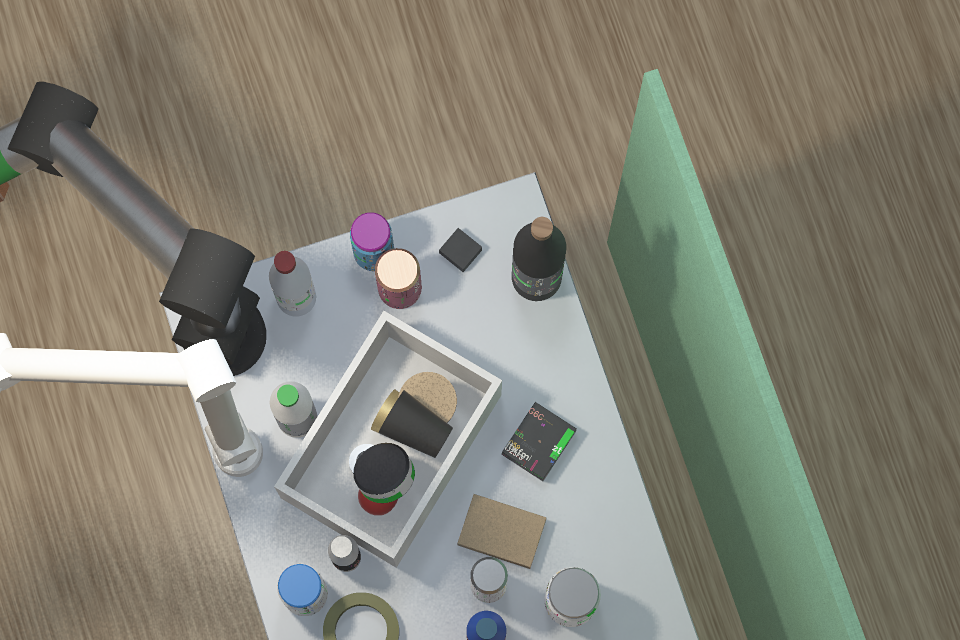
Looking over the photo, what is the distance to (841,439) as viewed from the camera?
14.040 ft

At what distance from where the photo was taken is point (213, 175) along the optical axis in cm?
437.9

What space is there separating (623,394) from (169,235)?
50.78 inches

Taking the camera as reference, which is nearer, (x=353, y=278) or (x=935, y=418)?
(x=353, y=278)

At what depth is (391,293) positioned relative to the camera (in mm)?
3524

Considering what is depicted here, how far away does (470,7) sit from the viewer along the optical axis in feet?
14.591

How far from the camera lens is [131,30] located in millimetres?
4437

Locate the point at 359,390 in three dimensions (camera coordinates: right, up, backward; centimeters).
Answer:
(-17.9, -10.5, -359.8)

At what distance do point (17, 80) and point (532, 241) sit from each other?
141.8 cm

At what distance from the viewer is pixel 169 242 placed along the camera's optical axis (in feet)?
10.547

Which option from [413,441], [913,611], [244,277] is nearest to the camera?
[244,277]

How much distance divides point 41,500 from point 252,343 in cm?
85.0

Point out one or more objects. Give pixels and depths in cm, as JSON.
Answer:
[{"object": "jar", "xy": [302, 589], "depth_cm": 342.1}]

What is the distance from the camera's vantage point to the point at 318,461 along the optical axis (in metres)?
3.575

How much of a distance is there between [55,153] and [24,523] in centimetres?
108.9

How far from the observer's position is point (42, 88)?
3384 mm

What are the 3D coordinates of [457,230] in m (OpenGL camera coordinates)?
(-0.034, 0.134, -3.629)

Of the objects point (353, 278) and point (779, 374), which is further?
point (779, 374)
